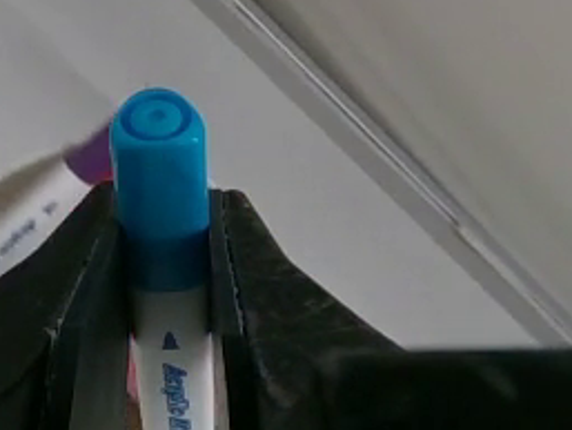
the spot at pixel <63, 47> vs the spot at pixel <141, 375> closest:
The spot at pixel <141, 375>.
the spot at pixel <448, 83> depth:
491 mm.
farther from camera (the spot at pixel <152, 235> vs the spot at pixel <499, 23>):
The spot at pixel <499, 23>.
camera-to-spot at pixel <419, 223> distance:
542 mm.
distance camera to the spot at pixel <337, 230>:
491 mm.
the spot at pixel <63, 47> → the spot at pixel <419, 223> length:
248 mm.
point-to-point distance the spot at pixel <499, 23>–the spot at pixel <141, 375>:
343 mm.
